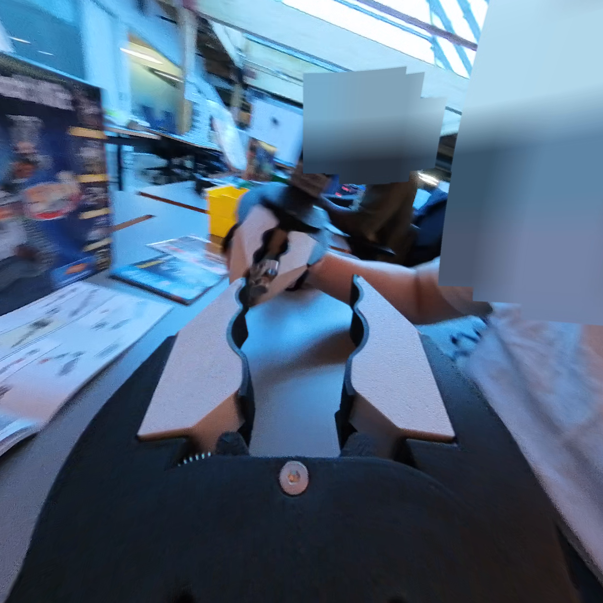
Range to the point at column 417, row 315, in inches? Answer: 16.8 inches.
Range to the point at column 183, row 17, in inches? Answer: 192.8 inches.
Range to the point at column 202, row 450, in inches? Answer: 2.6 inches.
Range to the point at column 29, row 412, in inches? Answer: 7.3 inches.
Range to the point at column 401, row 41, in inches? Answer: 193.5 inches.
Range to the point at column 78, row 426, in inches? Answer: 7.5 inches.
